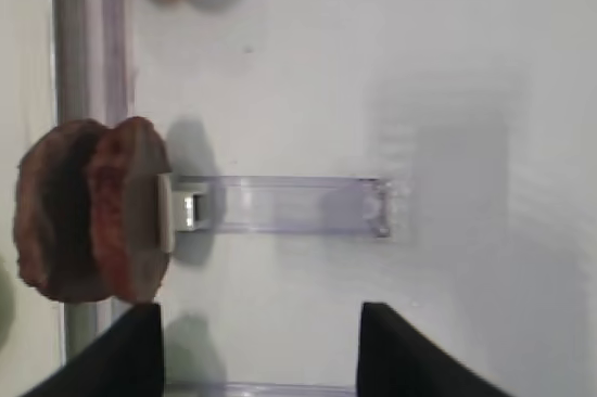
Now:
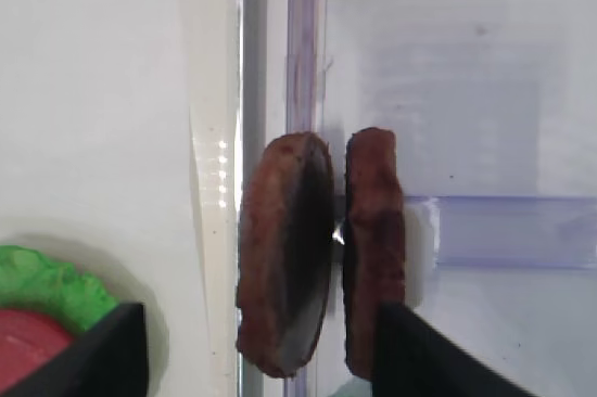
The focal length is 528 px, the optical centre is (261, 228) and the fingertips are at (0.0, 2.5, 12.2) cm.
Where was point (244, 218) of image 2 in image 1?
[18, 176]
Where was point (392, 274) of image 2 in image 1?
[110, 211]
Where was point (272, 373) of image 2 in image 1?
[47, 294]
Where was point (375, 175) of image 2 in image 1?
[108, 144]
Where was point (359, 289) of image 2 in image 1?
[93, 224]
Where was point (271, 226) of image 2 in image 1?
[31, 179]
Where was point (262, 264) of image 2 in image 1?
[25, 206]
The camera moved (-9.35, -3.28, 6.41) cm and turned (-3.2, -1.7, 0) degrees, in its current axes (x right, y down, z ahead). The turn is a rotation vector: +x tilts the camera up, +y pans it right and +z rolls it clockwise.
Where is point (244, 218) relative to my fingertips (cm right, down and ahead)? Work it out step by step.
In image 1: (18, 176)
Lens distortion: small
Without the rotation = (18, 176) rotated by (3.2, 1.7, 0) degrees = (35, 147)
Shift in x = 35 - 244 = -209 px
Pixels from centre = 35 - 261 = -226 px
Depth = (focal length * move right - pixels from centre * move ahead) / shift = (528 * (-9.35) - (-226) * 6.41) / (-209) = (-4936.8 - (-1448.66)) / (-209) = -3488.14 / (-209) = 16.7 cm
Right of the camera = (x - centre x) * depth / focal length = (244 - 261) * 16.7 / 528 = -0.5 cm
Down from the camera = (y - centre y) * depth / focal length = (218 - 228) * 16.7 / 528 = -0.3 cm
From the fingertips = (right, down, depth) - fingertips = (-0.5, -0.3, 16.7) - (0.0, 2.5, 12.2) = (-0.5, -2.8, 4.5) cm
Would closing now pinch that exact spot? no
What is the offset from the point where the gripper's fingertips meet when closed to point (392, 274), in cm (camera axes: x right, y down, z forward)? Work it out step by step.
In image 1: (110, 211)
Lens distortion: small
Without the rotation = (110, 211) rotated by (3.2, 1.7, 0) degrees = (126, 182)
Shift in x = 126 - 392 = -266 px
Pixels from centre = 126 - 261 = -135 px
Depth = (focal length * move right - pixels from centre * move ahead) / shift = (528 * (-9.35) - (-135) * 6.41) / (-266) = (-4936.8 - (-865.35)) / (-266) = -4071.45 / (-266) = 15.3 cm
Right of the camera = (x - centre x) * depth / focal length = (392 - 261) * 15.3 / 528 = 3.8 cm
Down from the camera = (y - centre y) * depth / focal length = (274 - 228) * 15.3 / 528 = 1.3 cm
From the fingertips = (right, down, depth) - fingertips = (3.8, 1.3, 15.3) - (0.0, 2.5, 12.2) = (3.8, -1.2, 3.1) cm
Would closing now pinch that exact spot? no
